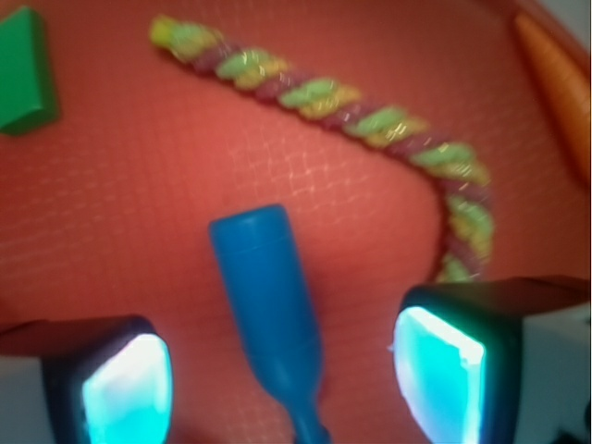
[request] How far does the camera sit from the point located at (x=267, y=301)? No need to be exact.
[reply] 11 centimetres
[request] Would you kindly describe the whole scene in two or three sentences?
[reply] The camera looks down at a red surface with a faint grid-like texture, and a blue object with a narrowing end lies near the middle. A twisted cord-like item in green, yellow and dark red curves across the upper part, with a green object at the left edge and an orange one at the right. Two gripper fingers with glowing bluish pads reach in from the lower corners.
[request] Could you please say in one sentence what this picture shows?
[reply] A close-up view of a red surface holding a blue plastic object, a twisted multicoloured rope-like piece and parts of green and orange items, with two gripper fingers at the bottom.
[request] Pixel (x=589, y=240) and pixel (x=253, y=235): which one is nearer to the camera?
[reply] pixel (x=253, y=235)
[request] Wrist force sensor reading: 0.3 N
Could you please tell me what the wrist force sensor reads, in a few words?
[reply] It reads 0.3 N.
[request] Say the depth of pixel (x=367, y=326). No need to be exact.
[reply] 14 centimetres
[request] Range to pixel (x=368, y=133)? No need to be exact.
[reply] 13 centimetres
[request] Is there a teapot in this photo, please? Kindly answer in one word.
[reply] No
